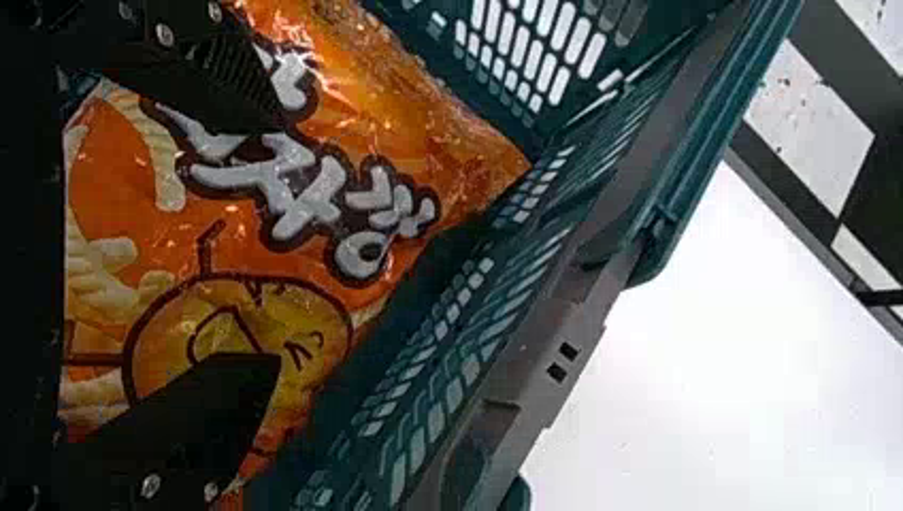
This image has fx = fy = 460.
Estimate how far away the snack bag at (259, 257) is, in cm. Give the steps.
Actual span: about 13.6 cm
Edge pixels: (83, 105), (357, 342)
Span in the image = sqrt((357 - 83)^2 + (342 - 105)^2) = 362 px
Distance = focal length * actual span / span in the image = 460 * 13.6 / 362 = 17.3 cm
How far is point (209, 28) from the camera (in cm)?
11.4
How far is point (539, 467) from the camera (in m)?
0.26
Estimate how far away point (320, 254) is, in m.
0.19
